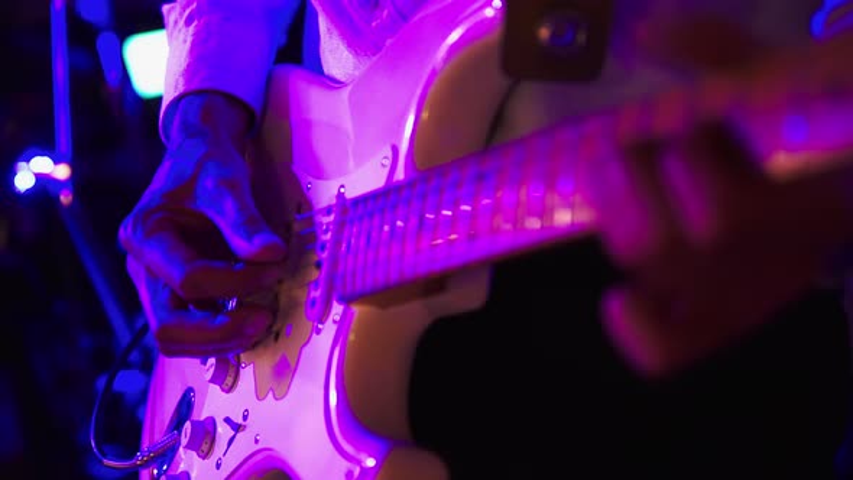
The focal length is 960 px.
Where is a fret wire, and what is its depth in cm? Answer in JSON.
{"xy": [415, 226], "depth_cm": 51.2}
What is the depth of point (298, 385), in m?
0.61
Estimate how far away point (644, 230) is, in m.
0.39
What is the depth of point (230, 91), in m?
0.76
